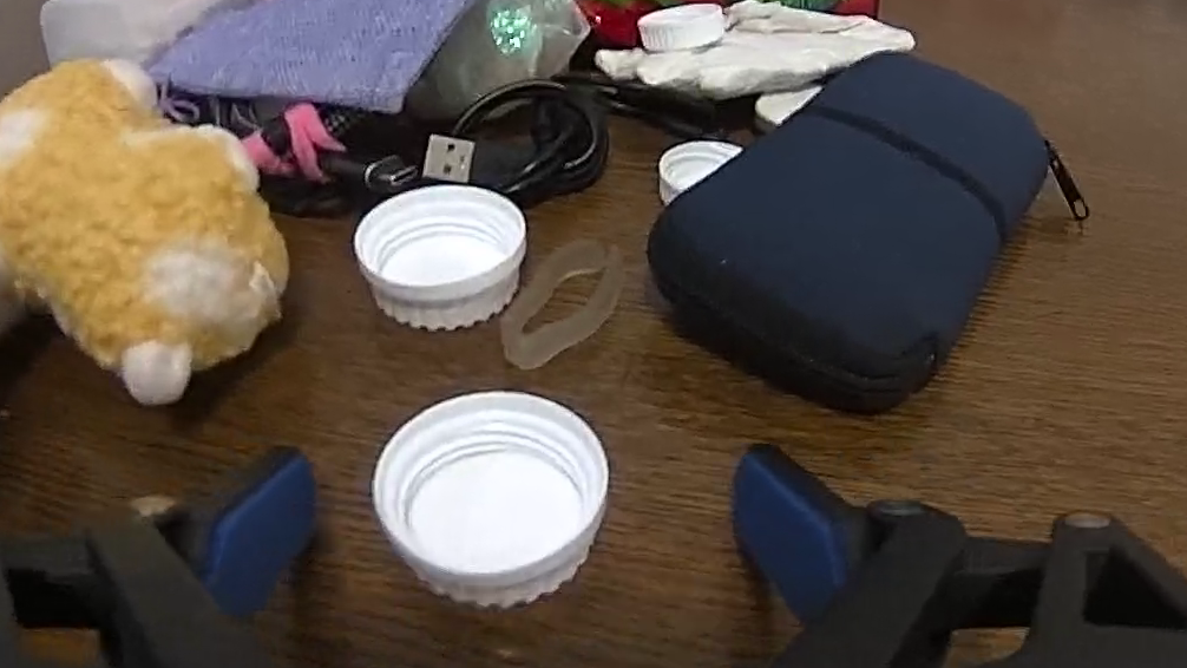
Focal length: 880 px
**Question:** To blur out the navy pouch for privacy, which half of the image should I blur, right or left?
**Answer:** right

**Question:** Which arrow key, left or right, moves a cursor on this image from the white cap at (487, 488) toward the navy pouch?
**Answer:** right

